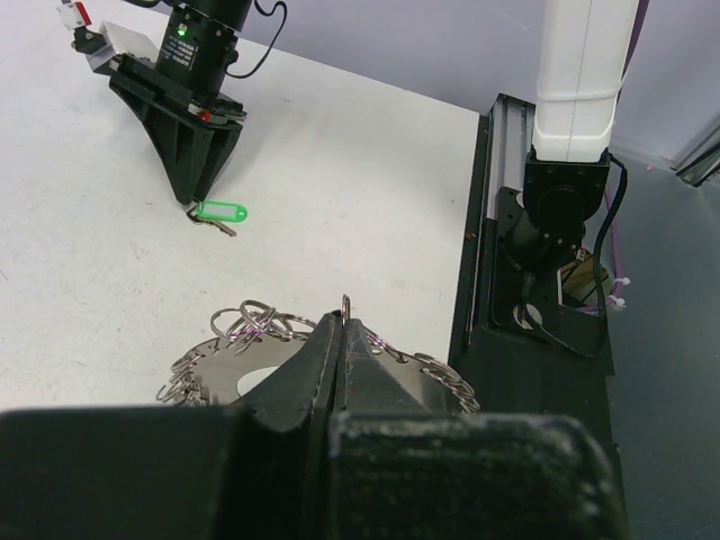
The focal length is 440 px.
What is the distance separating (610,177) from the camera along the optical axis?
0.601 metres

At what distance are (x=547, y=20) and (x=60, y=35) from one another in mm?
575

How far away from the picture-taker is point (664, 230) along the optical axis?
555 millimetres

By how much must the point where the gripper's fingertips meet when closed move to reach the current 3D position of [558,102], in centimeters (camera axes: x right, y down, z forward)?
(15.3, -14.4, 17.3)

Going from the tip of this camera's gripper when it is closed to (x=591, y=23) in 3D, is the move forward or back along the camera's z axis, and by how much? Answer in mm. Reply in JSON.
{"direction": "forward", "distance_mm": 132}

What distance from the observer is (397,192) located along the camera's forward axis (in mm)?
499

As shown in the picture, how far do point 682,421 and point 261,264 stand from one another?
0.411m

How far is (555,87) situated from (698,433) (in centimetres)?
33.3

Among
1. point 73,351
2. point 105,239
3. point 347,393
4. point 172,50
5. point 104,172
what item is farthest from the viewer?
point 104,172

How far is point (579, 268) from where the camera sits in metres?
0.480

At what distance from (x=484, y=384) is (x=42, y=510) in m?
0.385

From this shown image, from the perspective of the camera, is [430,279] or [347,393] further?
[430,279]

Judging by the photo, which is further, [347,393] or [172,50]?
[172,50]

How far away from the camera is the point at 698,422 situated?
40.1 cm

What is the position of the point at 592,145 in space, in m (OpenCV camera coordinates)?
(0.179, -0.099, 0.335)

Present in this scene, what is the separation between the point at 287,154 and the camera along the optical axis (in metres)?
0.501

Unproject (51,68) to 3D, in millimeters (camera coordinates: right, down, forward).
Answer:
(-357, -241, 510)

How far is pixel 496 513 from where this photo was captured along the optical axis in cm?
2.9

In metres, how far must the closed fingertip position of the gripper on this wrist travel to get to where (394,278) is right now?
0.284

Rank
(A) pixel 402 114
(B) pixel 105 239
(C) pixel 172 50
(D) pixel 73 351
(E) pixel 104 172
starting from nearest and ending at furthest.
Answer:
1. (D) pixel 73 351
2. (C) pixel 172 50
3. (B) pixel 105 239
4. (E) pixel 104 172
5. (A) pixel 402 114

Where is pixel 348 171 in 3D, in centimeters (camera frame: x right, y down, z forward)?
(-1.1, -11.7, 50.3)

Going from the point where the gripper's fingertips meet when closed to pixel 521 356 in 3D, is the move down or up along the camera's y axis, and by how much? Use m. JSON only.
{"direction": "down", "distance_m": 0.057}

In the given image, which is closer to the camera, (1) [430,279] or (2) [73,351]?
(2) [73,351]

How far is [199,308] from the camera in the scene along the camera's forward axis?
372 mm

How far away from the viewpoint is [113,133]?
18.46 inches

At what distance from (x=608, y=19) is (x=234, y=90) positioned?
419 millimetres

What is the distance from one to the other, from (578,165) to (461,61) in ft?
1.168
